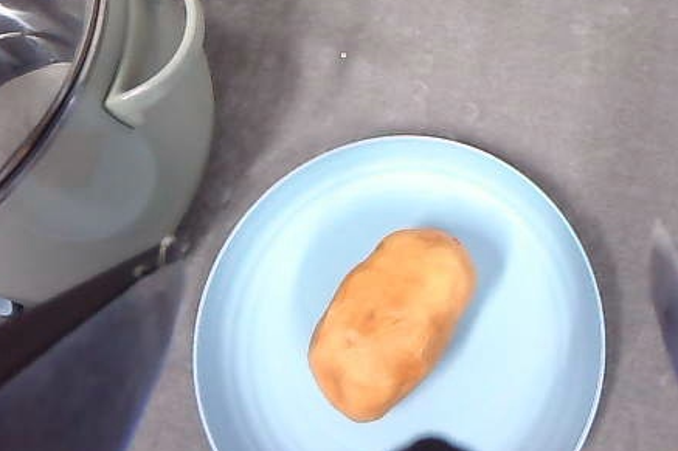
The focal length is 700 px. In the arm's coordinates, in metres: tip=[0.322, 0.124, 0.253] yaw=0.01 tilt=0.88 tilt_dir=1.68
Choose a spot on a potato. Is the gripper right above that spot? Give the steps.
Potato: pixel (385, 327)
Where the gripper would land: (473, 412)
Gap right in the image ≈ -0.036 m
Gap up in the image ≈ 0.028 m
Image right, in the arm's axes = (cos(yaw), sin(yaw)) = (cos(0.01), sin(0.01)) = (1.000, 0.010)
Image up, in the arm's axes = (-sin(yaw), cos(yaw)) = (-0.010, 1.000)
Move = gap right · image right + gap up · image up = -0.036 · (1.000, 0.010) + 0.028 · (-0.010, 1.000) = (-0.036, 0.028) m
Goal = tip + move = (0.322, 0.124) + (-0.036, 0.028) = (0.286, 0.152) m
Length of the move = √((-0.036)² + 0.028²) = 0.046 m
Lined up (within 0.02 m)? 0.046 ≥ 0.02, so no
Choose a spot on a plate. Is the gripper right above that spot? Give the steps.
Plate: pixel (512, 389)
Where the gripper would land: (473, 412)
Gap right in the image ≈ 0.019 m
Gap up in the image ≈ 0.010 m
Image right, in the arm's axes = (cos(yaw), sin(yaw)) = (cos(0.01), sin(0.01)) = (1.000, 0.010)
Image up, in the arm's axes = (-sin(yaw), cos(yaw)) = (-0.010, 1.000)
Move = gap right · image right + gap up · image up = 0.019 · (1.000, 0.010) + 0.010 · (-0.010, 1.000) = (0.019, 0.010) m
Goal = tip + move = (0.322, 0.124) + (0.019, 0.010) = (0.341, 0.134) m
Length of the move = √(0.019² + 0.010²) = 0.021 m
Lined up (within 0.02 m)? 0.021 ≥ 0.02, so no
